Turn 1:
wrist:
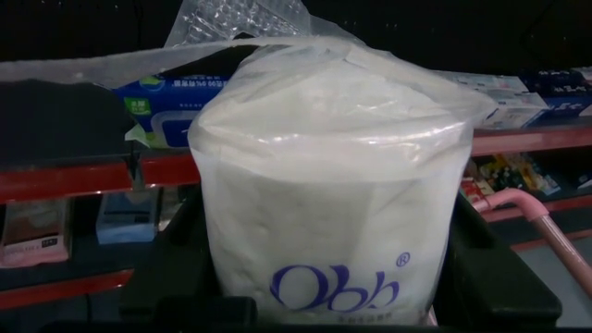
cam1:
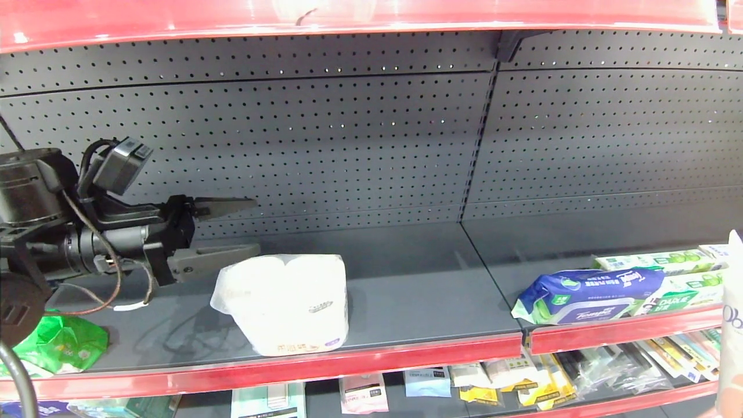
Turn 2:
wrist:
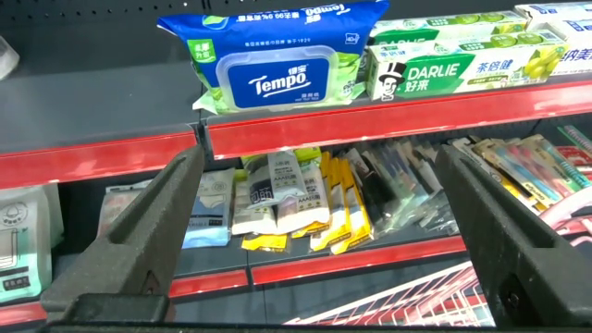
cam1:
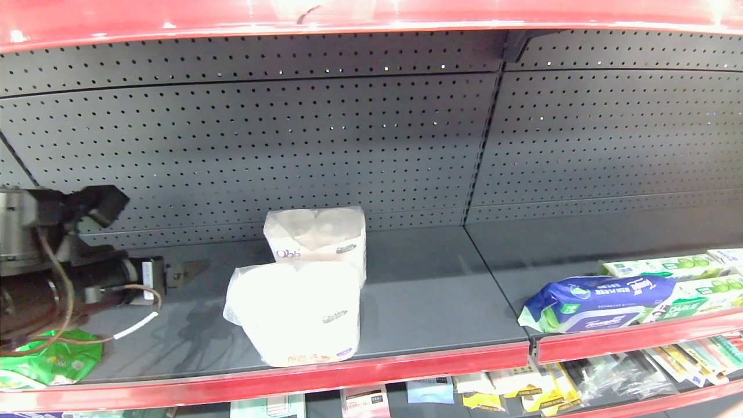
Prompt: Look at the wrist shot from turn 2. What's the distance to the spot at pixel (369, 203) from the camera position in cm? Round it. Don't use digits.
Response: sixty-seven centimetres

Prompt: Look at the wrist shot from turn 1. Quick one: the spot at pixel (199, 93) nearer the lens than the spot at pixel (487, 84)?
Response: yes

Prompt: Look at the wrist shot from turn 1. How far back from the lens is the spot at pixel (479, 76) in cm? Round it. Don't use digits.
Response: fifty-one centimetres

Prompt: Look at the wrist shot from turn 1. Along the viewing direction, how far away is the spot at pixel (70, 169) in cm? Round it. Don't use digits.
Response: thirty-five centimetres

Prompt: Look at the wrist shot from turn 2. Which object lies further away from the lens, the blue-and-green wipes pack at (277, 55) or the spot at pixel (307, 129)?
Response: the spot at pixel (307, 129)

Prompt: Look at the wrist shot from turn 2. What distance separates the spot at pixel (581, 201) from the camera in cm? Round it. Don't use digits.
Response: thirty-five centimetres

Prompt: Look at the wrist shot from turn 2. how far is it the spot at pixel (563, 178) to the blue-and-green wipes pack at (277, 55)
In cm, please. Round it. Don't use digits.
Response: seventy-nine centimetres

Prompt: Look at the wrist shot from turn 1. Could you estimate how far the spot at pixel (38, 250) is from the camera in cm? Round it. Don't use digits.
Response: sixty-three centimetres

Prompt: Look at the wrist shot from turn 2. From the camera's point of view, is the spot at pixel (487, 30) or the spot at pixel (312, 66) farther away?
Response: the spot at pixel (487, 30)

